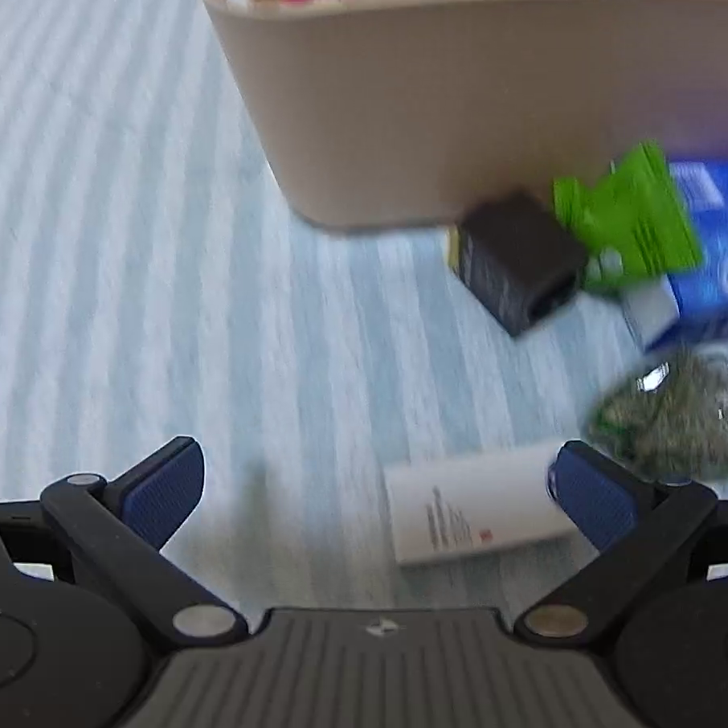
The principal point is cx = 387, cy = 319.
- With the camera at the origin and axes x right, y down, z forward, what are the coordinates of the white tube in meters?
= (0.029, 0.071, 0.190)
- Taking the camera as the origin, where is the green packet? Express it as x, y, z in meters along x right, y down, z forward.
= (0.085, -0.028, 0.193)
